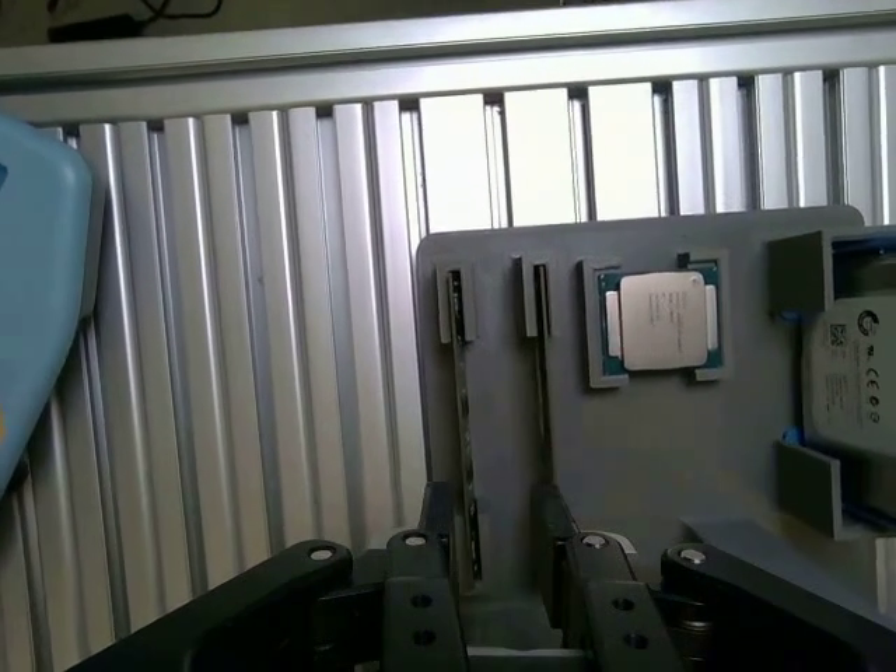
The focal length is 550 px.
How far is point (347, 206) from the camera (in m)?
0.262
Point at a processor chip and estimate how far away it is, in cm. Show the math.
Location: (661, 304)
Opposite edges: (661, 273), (666, 369)
Size in pixels = sqrt((666 - 661)^2 + (369 - 273)^2) = 96 px
Actual size ≈ 4.2 cm
Distance = focal length * actual size / size in pixels = 550 * 4.2 / 96 = 24.1 cm
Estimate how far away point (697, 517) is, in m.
0.258
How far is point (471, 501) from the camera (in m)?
0.248
